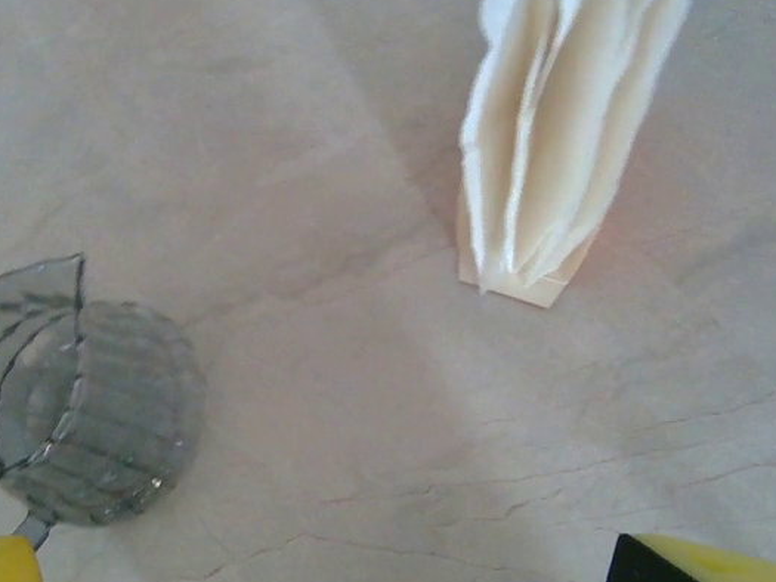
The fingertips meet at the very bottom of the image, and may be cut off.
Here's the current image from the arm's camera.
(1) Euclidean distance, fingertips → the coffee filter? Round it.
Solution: 19 cm
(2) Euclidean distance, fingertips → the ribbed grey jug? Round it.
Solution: 26 cm
